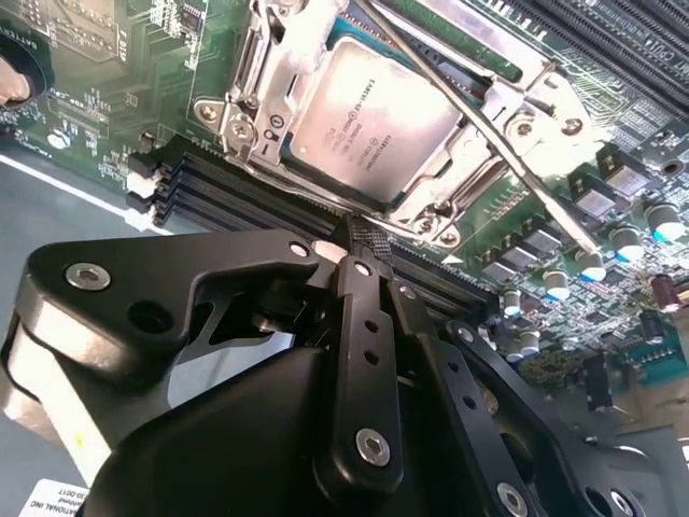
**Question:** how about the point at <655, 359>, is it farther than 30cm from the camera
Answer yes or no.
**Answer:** no

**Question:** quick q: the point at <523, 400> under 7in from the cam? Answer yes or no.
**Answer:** yes

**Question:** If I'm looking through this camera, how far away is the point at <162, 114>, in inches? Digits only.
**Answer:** 5.6

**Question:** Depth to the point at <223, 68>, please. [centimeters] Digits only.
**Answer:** 12.6

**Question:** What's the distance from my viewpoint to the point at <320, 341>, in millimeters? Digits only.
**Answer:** 98

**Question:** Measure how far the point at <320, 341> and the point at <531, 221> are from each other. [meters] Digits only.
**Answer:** 0.088

